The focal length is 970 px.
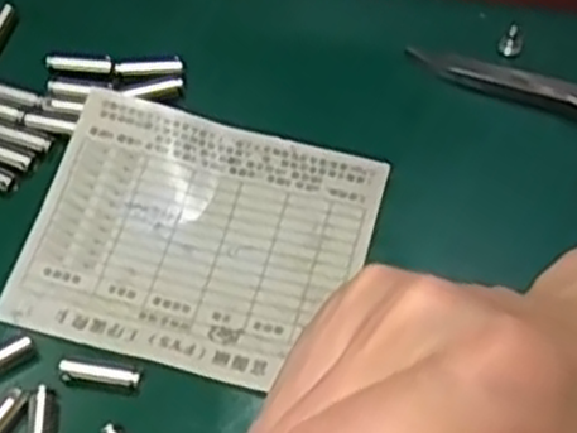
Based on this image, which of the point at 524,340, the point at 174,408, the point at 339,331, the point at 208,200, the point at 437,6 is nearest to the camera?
the point at 524,340

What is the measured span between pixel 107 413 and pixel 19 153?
9.9cm

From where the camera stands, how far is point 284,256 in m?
0.32

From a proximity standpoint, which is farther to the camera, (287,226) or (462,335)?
(287,226)

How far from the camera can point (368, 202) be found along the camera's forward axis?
0.32 m

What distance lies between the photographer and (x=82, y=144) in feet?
1.09

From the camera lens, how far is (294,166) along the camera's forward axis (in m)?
0.33

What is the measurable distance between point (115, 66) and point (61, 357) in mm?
112

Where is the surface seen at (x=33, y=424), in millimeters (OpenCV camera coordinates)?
(-75, 61, 285)

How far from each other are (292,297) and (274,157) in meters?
0.05

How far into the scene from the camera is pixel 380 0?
14.83 inches

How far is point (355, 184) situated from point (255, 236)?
0.04m

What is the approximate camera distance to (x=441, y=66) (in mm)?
345

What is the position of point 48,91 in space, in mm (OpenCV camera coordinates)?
(-87, -45, 345)

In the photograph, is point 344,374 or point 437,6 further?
point 437,6

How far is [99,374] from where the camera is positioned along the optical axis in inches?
11.52

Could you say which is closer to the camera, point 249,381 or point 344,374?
point 344,374

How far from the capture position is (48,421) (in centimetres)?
28.6

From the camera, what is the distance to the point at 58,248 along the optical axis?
31.9cm

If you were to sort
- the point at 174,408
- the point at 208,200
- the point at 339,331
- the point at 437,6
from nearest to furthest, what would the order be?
the point at 339,331, the point at 174,408, the point at 208,200, the point at 437,6

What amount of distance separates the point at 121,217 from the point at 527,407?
0.19 meters

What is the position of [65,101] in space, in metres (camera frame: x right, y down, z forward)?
(-0.080, -0.041, 0.343)

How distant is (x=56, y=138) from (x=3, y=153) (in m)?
0.02
